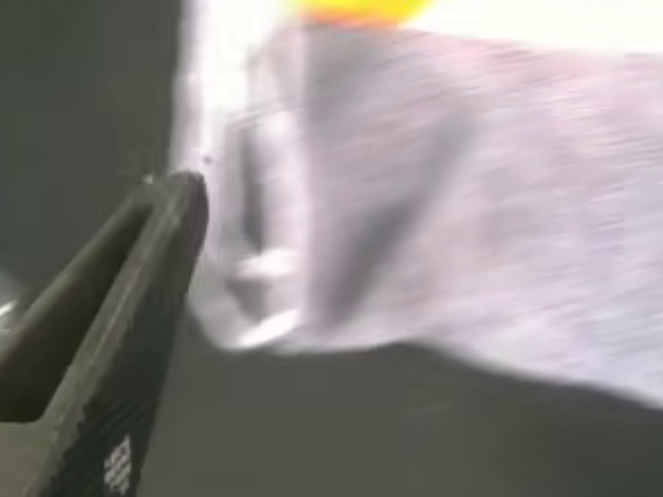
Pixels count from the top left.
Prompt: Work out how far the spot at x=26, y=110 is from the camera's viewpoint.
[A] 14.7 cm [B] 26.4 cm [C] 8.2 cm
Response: [B]

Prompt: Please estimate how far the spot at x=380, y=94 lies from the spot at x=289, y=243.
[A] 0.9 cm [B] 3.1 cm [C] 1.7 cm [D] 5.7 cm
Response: [D]

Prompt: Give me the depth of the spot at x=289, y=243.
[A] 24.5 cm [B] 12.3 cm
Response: [A]

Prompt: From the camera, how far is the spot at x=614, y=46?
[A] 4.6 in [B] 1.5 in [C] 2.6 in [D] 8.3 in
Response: [D]

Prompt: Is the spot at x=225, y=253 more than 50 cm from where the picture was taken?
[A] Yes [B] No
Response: [B]

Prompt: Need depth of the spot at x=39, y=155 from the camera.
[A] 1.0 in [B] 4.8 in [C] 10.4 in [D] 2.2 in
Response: [C]

